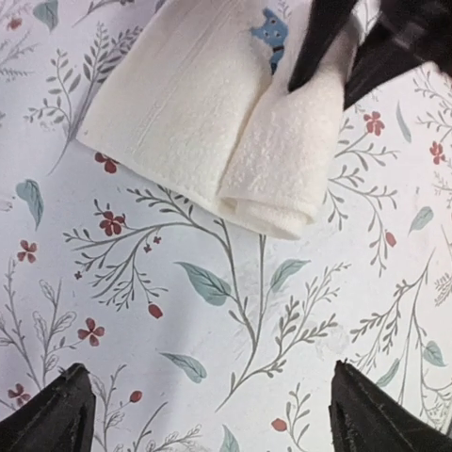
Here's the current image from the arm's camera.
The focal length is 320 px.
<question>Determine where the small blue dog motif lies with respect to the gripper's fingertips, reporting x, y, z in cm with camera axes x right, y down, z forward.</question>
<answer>(3.9, -17.0, 8.1)</answer>
